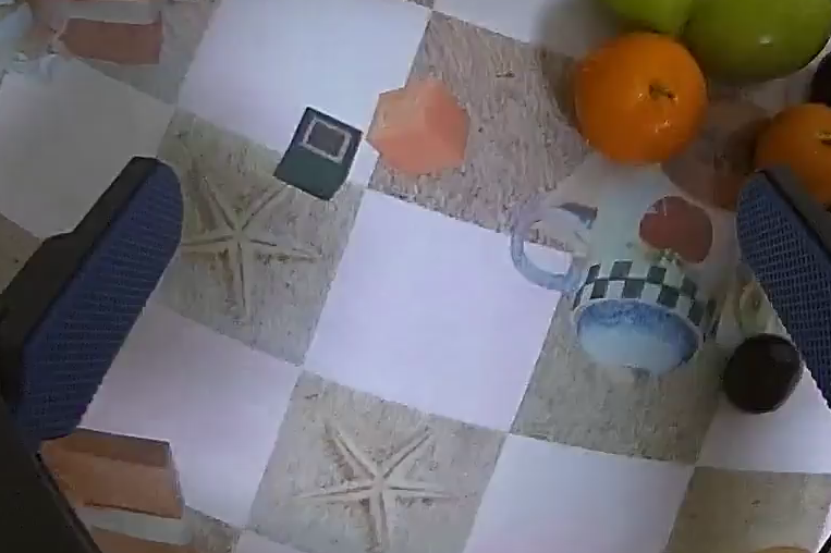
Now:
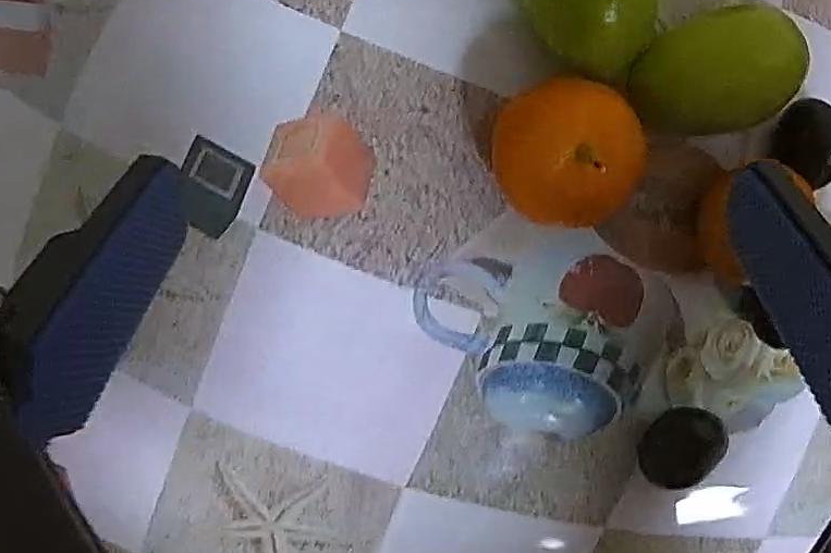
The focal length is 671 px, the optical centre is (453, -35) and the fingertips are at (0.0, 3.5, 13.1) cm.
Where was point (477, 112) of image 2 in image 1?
[555, 75]
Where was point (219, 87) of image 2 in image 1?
[323, 64]
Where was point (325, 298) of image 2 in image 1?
[428, 250]
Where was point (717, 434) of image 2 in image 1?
[793, 357]
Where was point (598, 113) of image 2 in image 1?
[665, 57]
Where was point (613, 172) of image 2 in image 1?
[682, 106]
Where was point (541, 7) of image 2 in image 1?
out of view
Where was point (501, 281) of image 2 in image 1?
[588, 223]
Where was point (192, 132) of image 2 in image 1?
[302, 104]
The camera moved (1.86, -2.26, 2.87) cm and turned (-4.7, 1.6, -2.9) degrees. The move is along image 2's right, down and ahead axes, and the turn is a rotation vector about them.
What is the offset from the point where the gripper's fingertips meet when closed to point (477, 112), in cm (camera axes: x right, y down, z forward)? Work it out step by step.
Match in image 1: (555, 75)
Lens distortion: small
With the camera's turn undone = (555, 75) rotated by (4.7, -1.6, 2.9) degrees = (531, 23)
Disparity in y = 23 - 112 = -89 px
Pixels from centre = 23 - (-35) = 58 px
Depth = (focal length * move down - pixels from centre * move ahead) / disparity = (671 * (-2.26) - 58 * 2.87) / (-89) = (-1516.46 - 166.46) / (-89) = -1682.92 / (-89) = 18.9 cm
Right of the camera = (x - centre x) * depth / focal length = (477 - 453) * 18.9 / 671 = 0.7 cm
Down from the camera = (y - centre y) * depth / focal length = (112 - (-35)) * 18.9 / 671 = 4.1 cm
From the fingertips = (right, down, depth) - fingertips = (0.7, 4.1, 18.9) - (0.0, 3.5, 13.1) = (0.7, 0.6, 5.8) cm
Is that point where the fingertips would close? no
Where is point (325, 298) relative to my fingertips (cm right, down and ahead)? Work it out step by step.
Match in image 1: (428, 250)
Lens distortion: too large to triangulate
Depth: about 16.5 cm
Right of the camera: about -3.5 cm
Down from the camera: about 9.1 cm
From the fingertips = (right, down, depth) - fingertips = (-3.5, 9.1, 16.5) - (0.0, 3.5, 13.1) = (-3.5, 5.6, 3.4) cm
Is that point where the fingertips would close? no
